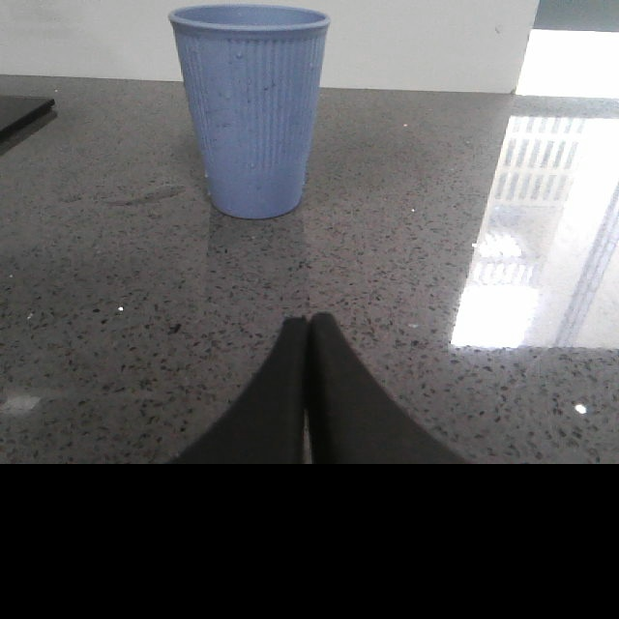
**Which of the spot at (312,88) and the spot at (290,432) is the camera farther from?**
the spot at (312,88)

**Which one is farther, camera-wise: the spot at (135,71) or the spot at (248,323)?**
the spot at (135,71)

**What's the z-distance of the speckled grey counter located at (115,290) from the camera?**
approximately 0.219m

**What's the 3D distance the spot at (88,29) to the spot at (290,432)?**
approximately 0.544m

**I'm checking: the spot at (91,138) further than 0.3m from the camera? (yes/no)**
yes

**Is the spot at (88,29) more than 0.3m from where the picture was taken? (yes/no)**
yes

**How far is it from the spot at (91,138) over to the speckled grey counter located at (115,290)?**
approximately 0.208m

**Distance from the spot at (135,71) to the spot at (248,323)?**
approximately 0.415m

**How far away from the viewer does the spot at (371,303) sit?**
approximately 0.217m

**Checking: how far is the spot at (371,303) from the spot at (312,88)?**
approximately 0.114m

